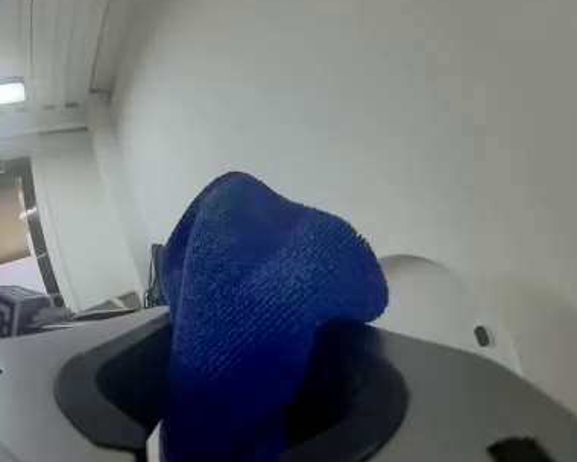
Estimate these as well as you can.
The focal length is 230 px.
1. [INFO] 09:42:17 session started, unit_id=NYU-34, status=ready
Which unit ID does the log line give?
The log line gives the unit ID as NYU-34.
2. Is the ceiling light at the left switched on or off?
Switched on
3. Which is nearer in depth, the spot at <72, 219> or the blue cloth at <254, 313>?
The blue cloth at <254, 313>
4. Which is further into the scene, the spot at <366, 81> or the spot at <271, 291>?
The spot at <366, 81>
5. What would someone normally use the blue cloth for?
Wiping and drying surfaces
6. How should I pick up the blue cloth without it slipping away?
Pinch a thick fold of the fabric firmly and lift it slowly.
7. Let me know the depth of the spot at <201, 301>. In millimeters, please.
Around 72 mm
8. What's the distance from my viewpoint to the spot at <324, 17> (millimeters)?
Around 348 mm
